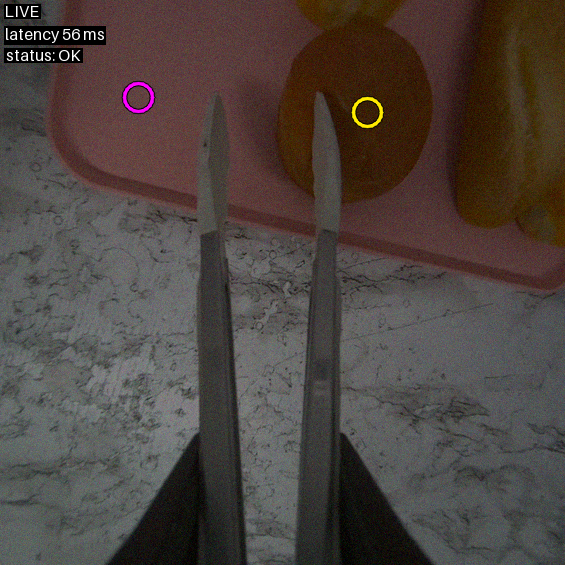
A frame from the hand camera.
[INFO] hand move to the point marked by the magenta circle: 8 centimetres left, then 9 centimetres up, then 15 centimetres forward
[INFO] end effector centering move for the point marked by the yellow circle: 5 centimetres right, then 8 centimetres up
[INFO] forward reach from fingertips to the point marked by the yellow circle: 11 centimetres
